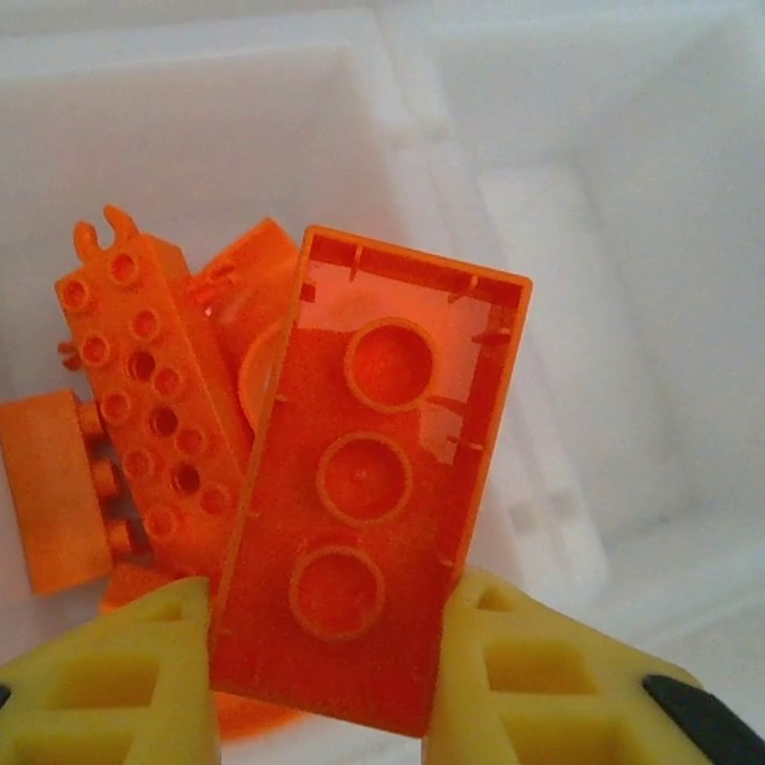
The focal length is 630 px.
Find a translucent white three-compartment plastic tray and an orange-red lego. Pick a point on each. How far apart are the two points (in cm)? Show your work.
Translucent white three-compartment plastic tray: at (611, 152), depth ~ 22.6 cm
Orange-red lego: at (388, 386), depth ~ 8.7 cm
Gap across the image ~ 12.9 cm
Depth gap = 22.6 - 8.7 = 13.9 cm
Total distance = sqrt(gap across the image**2 + depth gap**2) = sqrt(12.9**2 + 13.9**2) = 19.0 cm
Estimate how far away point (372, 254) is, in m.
0.086
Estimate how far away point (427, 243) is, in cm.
13.9
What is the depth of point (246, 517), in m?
0.084
